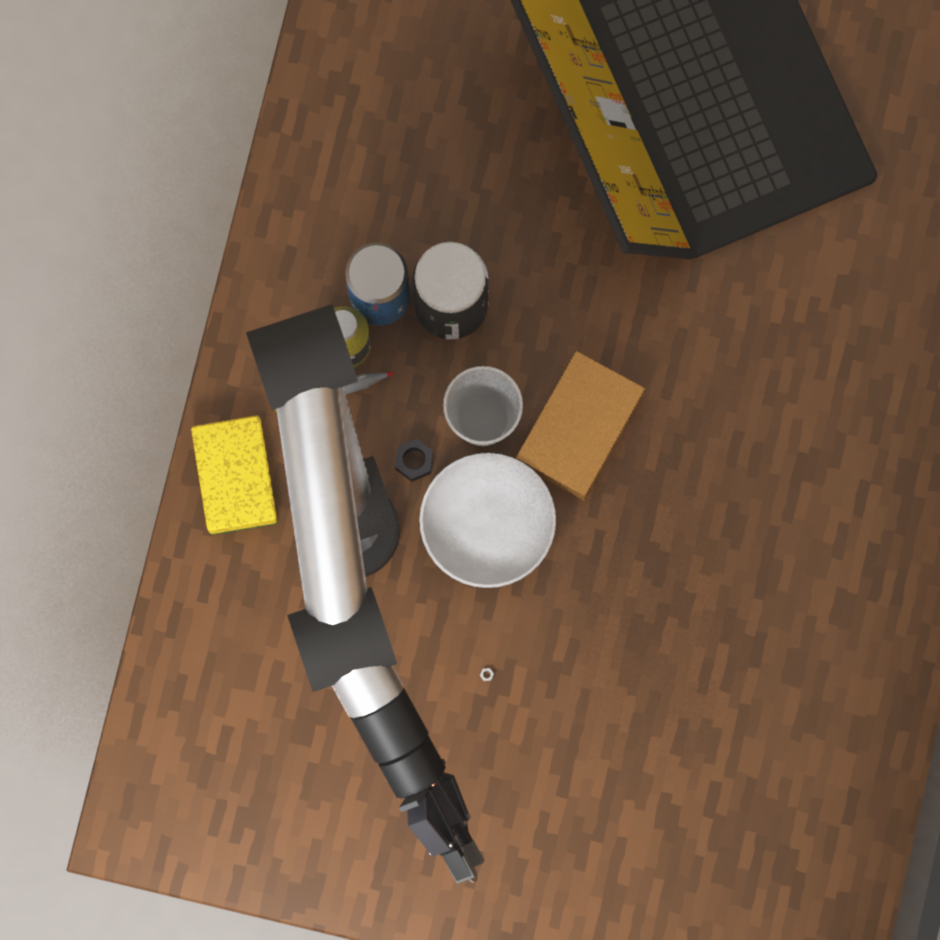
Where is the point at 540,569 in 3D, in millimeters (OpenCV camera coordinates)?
(76, 106, 4085)

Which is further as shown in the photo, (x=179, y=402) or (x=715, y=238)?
(x=179, y=402)

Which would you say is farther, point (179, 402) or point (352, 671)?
point (179, 402)

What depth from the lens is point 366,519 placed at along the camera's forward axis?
387.9 cm

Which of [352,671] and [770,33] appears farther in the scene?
[770,33]

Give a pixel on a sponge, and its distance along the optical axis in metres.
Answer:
(234, 475), 4.069 metres

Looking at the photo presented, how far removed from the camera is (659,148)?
4.150 metres

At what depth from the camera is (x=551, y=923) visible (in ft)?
13.196

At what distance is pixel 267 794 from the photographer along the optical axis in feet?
13.275

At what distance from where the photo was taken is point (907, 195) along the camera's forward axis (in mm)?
4152

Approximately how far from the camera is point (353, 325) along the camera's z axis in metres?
4.018

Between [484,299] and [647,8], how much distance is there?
400 millimetres

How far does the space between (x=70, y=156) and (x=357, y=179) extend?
0.808 metres

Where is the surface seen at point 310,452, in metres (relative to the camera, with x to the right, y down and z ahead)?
(-0.150, -0.016, 3.594)

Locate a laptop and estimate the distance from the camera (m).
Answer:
(697, 116), 4.155 m

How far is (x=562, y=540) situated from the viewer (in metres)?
4.090

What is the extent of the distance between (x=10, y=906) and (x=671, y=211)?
4.183 ft

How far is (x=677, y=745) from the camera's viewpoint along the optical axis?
159.57 inches

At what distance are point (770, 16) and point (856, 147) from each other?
6.84 inches
